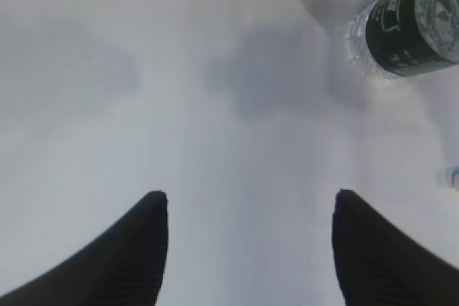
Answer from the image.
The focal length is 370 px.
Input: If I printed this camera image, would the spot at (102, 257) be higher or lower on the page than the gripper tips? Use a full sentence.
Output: In the camera image, the spot at (102, 257) appears lower than the gripper tips.
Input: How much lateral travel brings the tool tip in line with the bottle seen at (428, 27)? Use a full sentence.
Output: With respect to the gripper tips, the lateral displacement of the bottle seen at (428, 27) is 0.090 m to the right.
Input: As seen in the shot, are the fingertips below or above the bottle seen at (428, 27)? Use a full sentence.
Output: In the shot, the fingertips are below the bottle seen at (428, 27).
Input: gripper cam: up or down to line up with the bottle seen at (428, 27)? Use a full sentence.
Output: For the fingers to point right at the bottle seen at (428, 27), the wrist-cam view says move up.
